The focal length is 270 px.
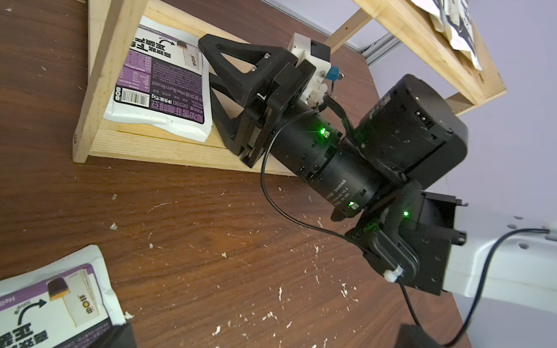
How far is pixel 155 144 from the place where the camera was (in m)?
0.235

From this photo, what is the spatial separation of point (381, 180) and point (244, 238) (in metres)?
0.148

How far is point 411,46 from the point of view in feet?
0.513

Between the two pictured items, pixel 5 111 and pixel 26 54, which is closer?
pixel 5 111

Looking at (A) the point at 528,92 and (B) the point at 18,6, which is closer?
(B) the point at 18,6

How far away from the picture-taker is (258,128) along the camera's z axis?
0.238 m

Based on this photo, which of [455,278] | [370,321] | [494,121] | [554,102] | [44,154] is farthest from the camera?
[494,121]

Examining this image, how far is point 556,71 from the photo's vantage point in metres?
0.536

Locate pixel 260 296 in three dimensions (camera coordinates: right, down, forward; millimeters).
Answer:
(-20, 119, 287)

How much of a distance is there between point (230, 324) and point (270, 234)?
0.100m

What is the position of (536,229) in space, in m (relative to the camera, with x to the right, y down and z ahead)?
(0.184, 0.037, 0.212)

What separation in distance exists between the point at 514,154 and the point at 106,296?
2.345 feet

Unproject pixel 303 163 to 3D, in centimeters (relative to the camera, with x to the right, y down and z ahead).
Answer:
(2.1, -0.9, 24.3)

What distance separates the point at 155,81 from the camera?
0.238 metres

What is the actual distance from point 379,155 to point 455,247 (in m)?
0.084

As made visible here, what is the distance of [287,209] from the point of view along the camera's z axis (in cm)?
35.4

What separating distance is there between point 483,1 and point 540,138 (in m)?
0.289

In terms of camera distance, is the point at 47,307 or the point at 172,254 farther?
the point at 172,254

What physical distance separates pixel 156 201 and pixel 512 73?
0.695 meters

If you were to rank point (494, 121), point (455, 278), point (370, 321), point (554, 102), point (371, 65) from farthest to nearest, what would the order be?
point (371, 65) → point (494, 121) → point (554, 102) → point (370, 321) → point (455, 278)

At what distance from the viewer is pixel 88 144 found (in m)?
0.190

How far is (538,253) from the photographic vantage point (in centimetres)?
20.1

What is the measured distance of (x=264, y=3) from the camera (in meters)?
0.477
